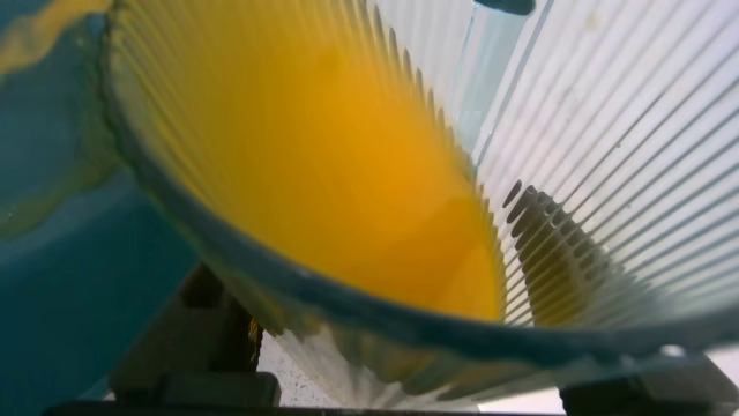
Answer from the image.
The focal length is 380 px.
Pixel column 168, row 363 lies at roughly 65 millimetres from the camera.
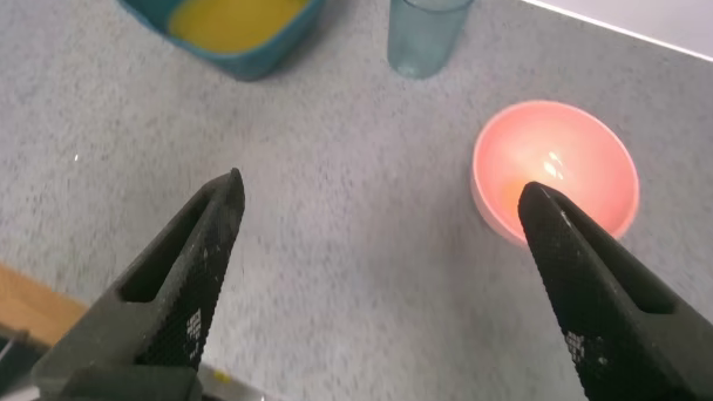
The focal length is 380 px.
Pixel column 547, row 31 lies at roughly 491 millimetres from the camera.
